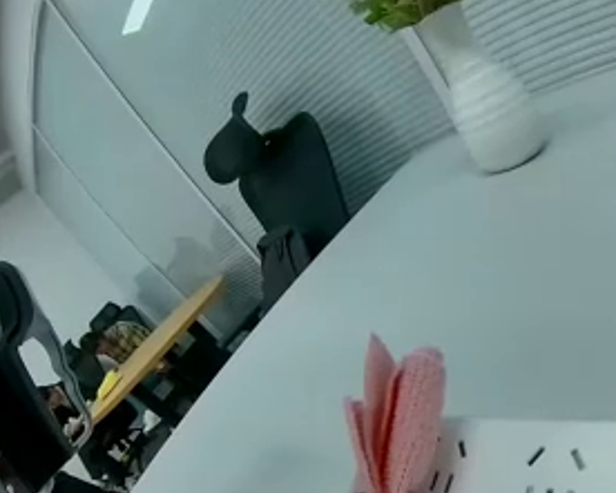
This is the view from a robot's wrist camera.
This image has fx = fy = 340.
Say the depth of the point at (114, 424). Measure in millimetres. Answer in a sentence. It's about 2417 mm away.
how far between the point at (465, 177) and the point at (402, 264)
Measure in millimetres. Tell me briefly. About 214 mm apart.
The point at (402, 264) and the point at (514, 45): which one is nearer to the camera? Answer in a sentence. The point at (402, 264) is closest.
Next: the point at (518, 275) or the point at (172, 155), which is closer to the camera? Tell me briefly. The point at (518, 275), I think.
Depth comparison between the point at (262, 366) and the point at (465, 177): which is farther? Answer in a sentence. I think the point at (465, 177).
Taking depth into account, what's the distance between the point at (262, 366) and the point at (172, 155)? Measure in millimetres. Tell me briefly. Just about 1439 mm.
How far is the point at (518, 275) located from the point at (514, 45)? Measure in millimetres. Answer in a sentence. My estimate is 700 mm.
